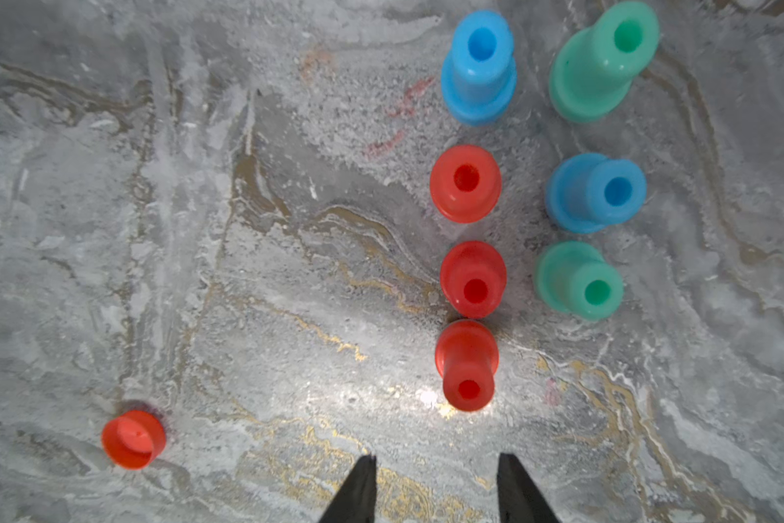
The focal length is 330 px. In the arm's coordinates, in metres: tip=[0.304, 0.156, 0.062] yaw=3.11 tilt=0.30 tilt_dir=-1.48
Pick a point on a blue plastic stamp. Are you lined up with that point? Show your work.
Blue plastic stamp: pixel (597, 188)
Where the gripper would land: (447, 386)
Gap right in the image ≈ 0.043 m
Gap up in the image ≈ 0.076 m
Image right, in the arm's axes = (cos(yaw), sin(yaw)) = (cos(3.11), sin(3.11)) = (-1.000, 0.032)
Image up, in the arm's axes = (-sin(yaw), cos(yaw)) = (-0.032, -1.000)
Move = gap right × image right + gap up × image up = 0.043 × (-1.000, 0.032) + 0.076 × (-0.032, -1.000) = (-0.045, -0.075) m
New position = tip + move = (0.304, 0.156) + (-0.045, -0.075) = (0.259, 0.081) m
Length of the move = √((-0.045)² + (-0.075)²) = 0.087 m
Lined up (within 0.02 m)? 0.087 ≥ 0.02, so no
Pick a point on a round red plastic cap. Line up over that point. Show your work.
Round red plastic cap: pixel (133, 434)
Where the gripper would land: (447, 386)
Gap right in the image ≈ -0.156 m
Gap up in the image ≈ -0.030 m
Image right, in the arm's axes = (cos(yaw), sin(yaw)) = (cos(3.11), sin(3.11)) = (-1.000, 0.032)
Image up, in the arm's axes = (-sin(yaw), cos(yaw)) = (-0.032, -1.000)
Move = gap right × image right + gap up × image up = -0.156 × (-1.000, 0.032) + (-0.030) × (-0.032, -1.000) = (0.157, 0.025) m
New position = tip + move = (0.304, 0.156) + (0.157, 0.025) = (0.461, 0.181) m
Length of the move = √(0.157² + 0.025²) = 0.159 m
Lined up before moving (within 0.02 m)? 0.159 ≥ 0.02, so no
